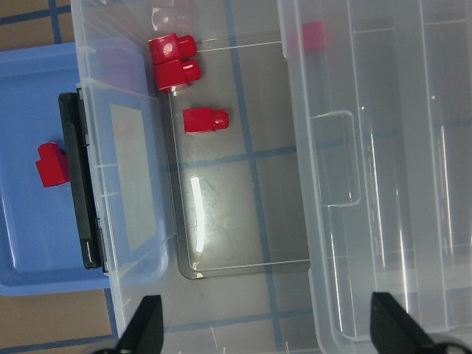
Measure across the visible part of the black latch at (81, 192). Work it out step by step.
Physical size ≈ 17.4 cm
Opposite edges: (67, 92), (93, 268)
Size in the image = √((93 − 67)² + (268 − 92)²) = 178 px
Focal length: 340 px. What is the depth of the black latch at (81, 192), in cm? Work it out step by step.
Distance from the camera = focal length × physical size ÷ size in the image = 340 × 17.4 ÷ 178 = 33.2 cm
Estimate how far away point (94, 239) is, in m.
0.339
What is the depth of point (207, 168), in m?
0.474
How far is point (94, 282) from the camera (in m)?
0.476
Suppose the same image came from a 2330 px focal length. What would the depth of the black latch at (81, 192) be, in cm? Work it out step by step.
Distance from the camera = focal length × physical size ÷ size in the image = 2330 × 17.4 ÷ 178 = 227.8 cm
